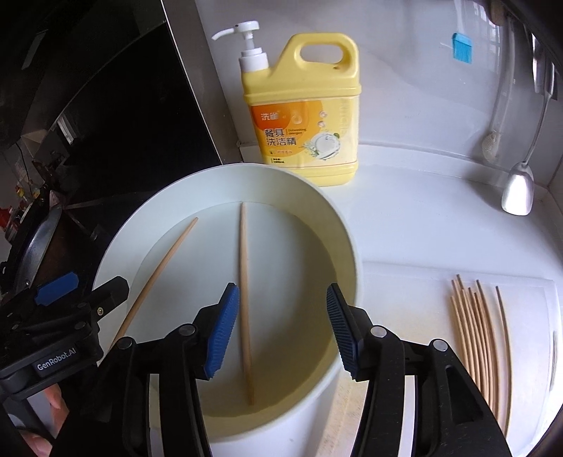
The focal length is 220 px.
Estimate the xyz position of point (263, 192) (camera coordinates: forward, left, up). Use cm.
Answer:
(26.4, 2.4, 5.9)

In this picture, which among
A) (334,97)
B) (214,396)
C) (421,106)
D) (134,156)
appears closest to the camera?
(214,396)

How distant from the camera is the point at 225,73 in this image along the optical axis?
0.255m

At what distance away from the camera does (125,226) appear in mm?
228

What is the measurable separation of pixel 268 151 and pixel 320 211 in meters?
0.121

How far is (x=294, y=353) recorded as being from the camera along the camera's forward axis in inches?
6.75

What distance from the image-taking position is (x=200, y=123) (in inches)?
9.96

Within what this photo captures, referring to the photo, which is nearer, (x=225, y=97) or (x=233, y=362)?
(x=233, y=362)

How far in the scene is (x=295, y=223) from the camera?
0.253 meters

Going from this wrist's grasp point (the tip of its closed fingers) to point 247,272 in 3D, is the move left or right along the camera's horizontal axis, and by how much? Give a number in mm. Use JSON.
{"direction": "left", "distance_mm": 39}

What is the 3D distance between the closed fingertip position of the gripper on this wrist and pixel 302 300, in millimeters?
76

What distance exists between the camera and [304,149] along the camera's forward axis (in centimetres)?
25.8

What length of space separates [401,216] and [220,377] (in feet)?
0.941

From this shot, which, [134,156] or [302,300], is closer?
[302,300]

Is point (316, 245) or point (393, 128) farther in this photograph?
point (393, 128)

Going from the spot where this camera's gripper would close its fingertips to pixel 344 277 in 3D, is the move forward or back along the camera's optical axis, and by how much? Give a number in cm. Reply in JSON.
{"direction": "forward", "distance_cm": 4.8}

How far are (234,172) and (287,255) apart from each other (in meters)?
0.122

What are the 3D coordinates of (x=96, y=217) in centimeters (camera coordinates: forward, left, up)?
(42.7, 50.8, 6.1)

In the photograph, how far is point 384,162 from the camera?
323 mm

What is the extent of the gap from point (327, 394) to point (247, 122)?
0.395m

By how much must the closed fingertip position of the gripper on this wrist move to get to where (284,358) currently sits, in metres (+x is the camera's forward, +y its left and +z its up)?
(0.041, 0.000, -0.067)

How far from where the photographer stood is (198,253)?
251 millimetres

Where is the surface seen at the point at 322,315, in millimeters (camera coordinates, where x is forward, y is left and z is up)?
(188, -36, -69)

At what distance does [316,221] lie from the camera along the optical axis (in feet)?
0.747

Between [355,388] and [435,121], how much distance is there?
0.378 m

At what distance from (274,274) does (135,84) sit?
32.8 cm

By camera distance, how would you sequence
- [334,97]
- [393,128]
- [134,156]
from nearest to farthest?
[334,97], [393,128], [134,156]
